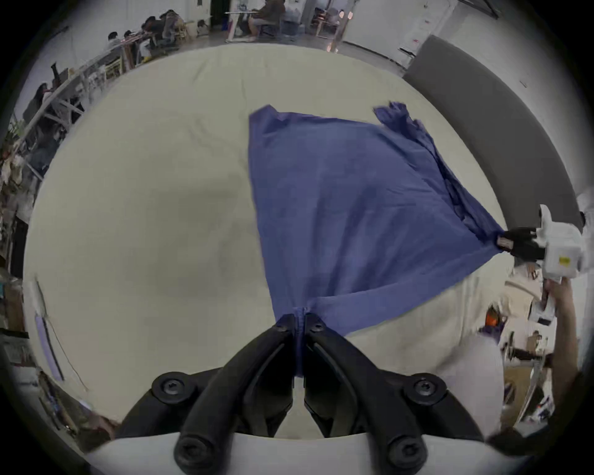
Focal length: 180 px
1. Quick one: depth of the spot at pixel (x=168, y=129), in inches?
9.9 inches
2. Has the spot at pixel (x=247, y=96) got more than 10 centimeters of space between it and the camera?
yep
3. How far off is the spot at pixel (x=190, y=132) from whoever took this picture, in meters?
0.267 meters
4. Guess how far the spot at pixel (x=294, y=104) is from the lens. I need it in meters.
0.329 meters
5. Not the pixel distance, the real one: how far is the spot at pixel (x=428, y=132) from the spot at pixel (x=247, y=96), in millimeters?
627 millimeters
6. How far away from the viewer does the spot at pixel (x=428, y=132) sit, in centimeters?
45.6 centimeters
